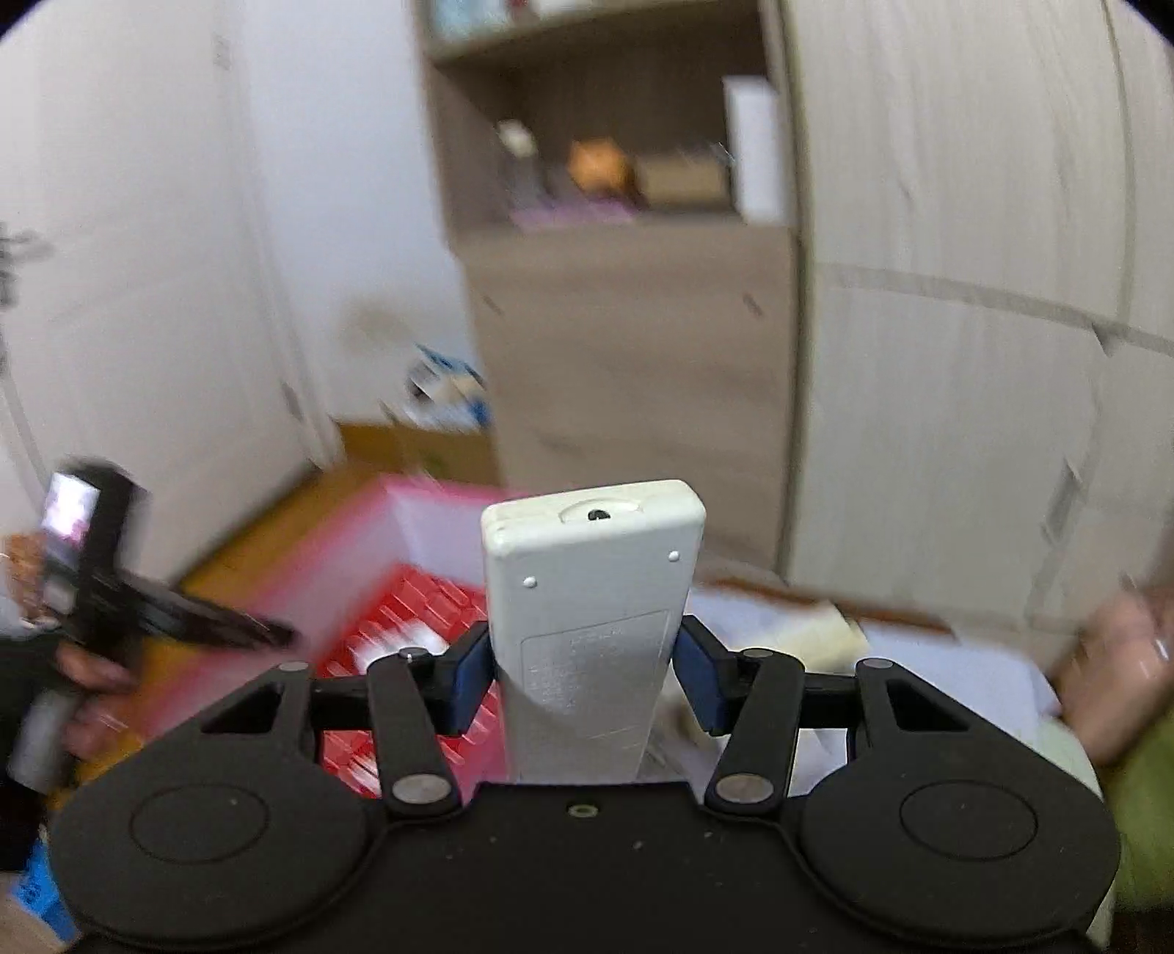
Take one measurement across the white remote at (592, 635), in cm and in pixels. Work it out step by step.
Actual span ~ 4.1 cm
Edges: (492, 643), (677, 629)
Span in the image = sqrt((677 - 492)**2 + (643 - 629)**2) = 186 px
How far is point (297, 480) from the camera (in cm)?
150.0
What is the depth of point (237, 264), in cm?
115.2
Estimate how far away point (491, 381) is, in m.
0.798
